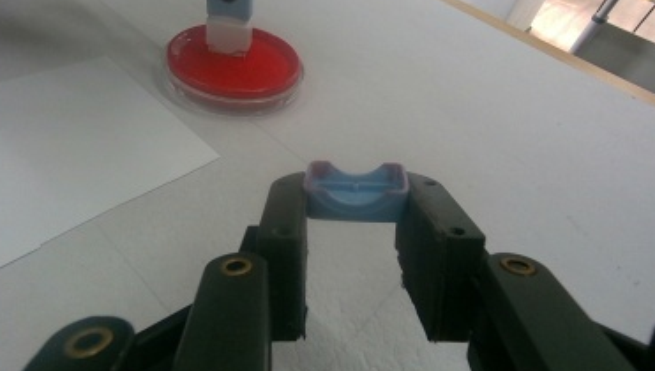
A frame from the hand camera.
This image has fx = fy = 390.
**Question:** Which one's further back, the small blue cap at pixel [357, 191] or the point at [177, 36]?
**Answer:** the point at [177, 36]

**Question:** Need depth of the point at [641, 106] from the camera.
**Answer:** around 32.1 centimeters

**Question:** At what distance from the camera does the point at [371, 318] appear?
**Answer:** around 14.2 centimeters

